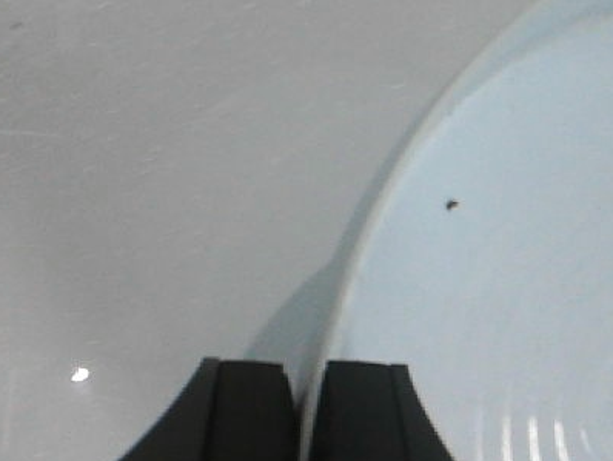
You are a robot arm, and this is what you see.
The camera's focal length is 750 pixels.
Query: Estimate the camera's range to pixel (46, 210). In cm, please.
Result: 19.4 centimetres
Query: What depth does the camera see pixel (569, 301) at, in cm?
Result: 15.0 centimetres
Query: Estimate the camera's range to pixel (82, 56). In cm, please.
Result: 19.4 centimetres
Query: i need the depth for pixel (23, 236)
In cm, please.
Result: 19.2 centimetres
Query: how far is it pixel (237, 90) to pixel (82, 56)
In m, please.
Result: 0.041 metres
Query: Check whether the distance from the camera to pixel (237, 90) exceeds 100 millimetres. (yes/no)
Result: Yes
